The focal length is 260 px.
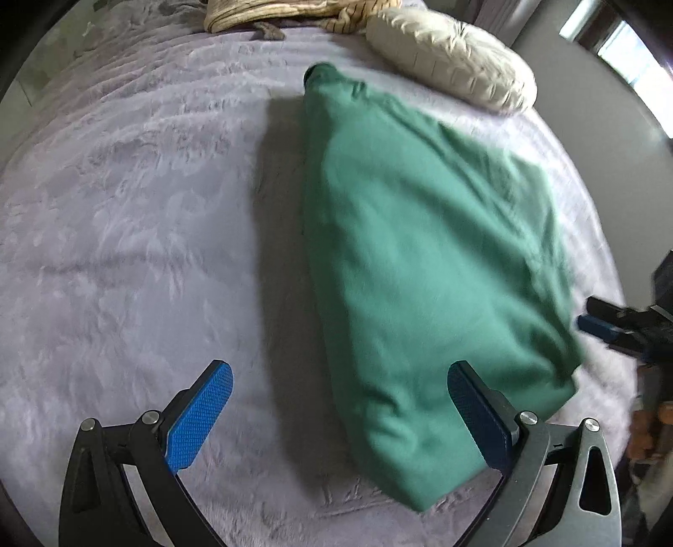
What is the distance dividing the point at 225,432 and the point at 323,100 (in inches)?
10.64

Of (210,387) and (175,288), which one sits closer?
(210,387)

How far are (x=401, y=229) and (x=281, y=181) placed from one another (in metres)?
0.11

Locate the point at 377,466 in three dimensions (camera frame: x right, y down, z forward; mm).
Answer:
(23, 104, 123)

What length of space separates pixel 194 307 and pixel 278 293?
0.06 m

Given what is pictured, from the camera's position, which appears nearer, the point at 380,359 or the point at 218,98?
the point at 380,359

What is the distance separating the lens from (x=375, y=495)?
13.7cm

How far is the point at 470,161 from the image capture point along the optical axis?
0.20 metres

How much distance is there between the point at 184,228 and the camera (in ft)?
0.59

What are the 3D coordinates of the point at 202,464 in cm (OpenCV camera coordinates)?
(-9.1, 12.1, 12.7)

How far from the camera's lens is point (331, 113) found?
179mm

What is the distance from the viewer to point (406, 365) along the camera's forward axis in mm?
142

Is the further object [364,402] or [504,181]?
[504,181]

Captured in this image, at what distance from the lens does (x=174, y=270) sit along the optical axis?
16.7 cm

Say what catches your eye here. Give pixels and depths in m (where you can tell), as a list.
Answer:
- striped beige cloth (269,13)
- cream pillow (454,71)
- grey-lilac bedspread (125,235): 0.164 m
- green garment (425,261): 0.163 m

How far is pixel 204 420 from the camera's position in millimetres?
79

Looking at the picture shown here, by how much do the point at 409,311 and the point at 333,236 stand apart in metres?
0.06

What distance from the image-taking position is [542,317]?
18.0 centimetres
